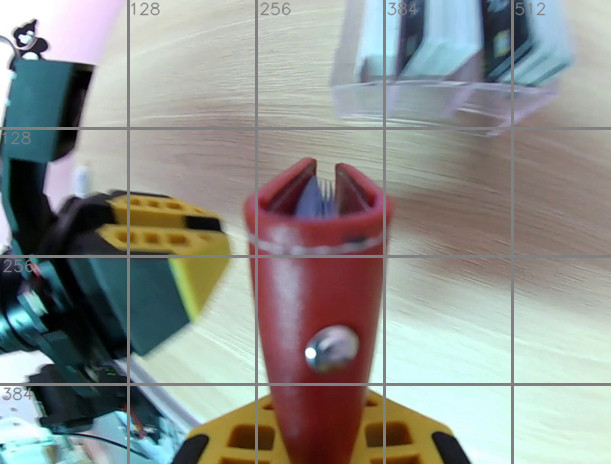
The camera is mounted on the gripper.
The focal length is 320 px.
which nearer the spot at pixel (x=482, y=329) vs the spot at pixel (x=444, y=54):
spot at pixel (x=444, y=54)
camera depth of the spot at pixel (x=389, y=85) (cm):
11.9
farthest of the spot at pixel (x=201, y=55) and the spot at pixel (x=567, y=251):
spot at pixel (x=201, y=55)
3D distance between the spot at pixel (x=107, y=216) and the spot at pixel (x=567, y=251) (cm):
23.8
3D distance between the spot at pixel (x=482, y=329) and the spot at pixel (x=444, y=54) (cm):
13.5
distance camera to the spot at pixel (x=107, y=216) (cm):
13.7
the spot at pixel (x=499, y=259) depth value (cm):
14.5
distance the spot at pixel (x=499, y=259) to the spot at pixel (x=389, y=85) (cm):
10.1
